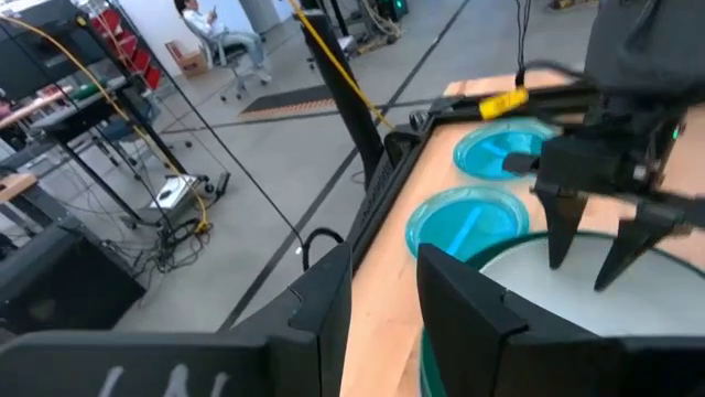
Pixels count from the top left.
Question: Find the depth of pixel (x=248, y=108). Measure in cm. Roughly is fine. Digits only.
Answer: 438

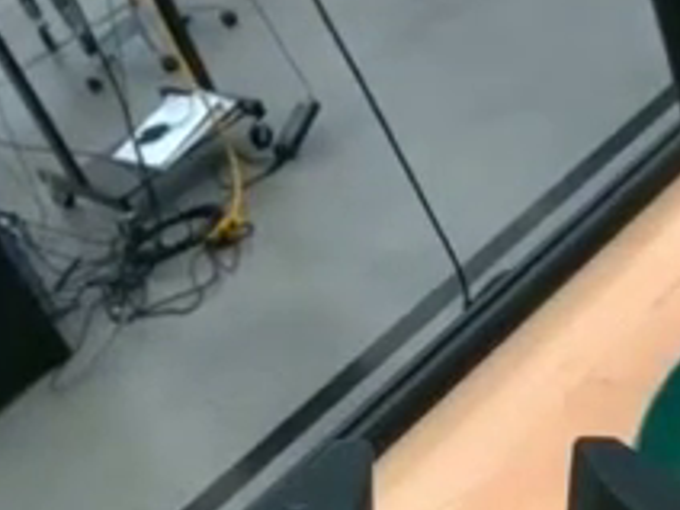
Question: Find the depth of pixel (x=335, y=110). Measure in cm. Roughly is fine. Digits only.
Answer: 337

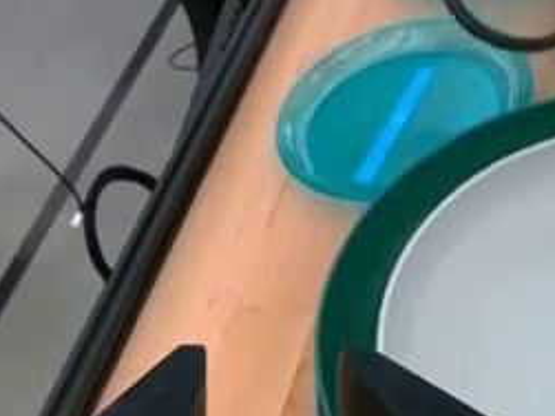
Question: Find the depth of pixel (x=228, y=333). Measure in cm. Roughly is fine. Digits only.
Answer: 40

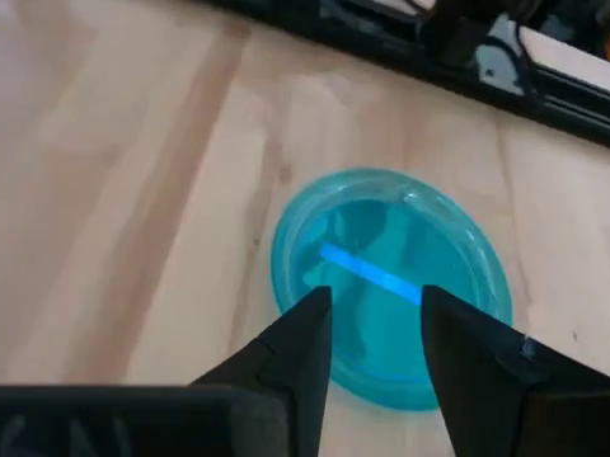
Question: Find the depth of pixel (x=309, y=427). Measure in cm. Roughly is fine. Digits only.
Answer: 7

